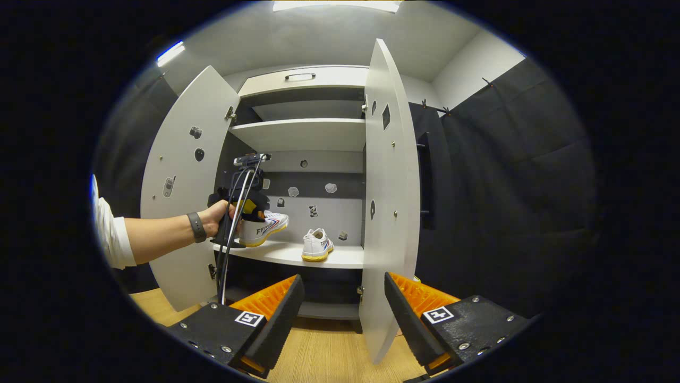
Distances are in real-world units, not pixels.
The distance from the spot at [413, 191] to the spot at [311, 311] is 471 mm.
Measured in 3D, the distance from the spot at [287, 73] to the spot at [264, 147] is 368 mm.
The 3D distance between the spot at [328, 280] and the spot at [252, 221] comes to 441 mm.
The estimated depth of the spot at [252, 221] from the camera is 373 mm.
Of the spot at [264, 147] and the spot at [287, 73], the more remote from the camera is the spot at [264, 147].
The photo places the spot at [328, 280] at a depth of 621 mm.
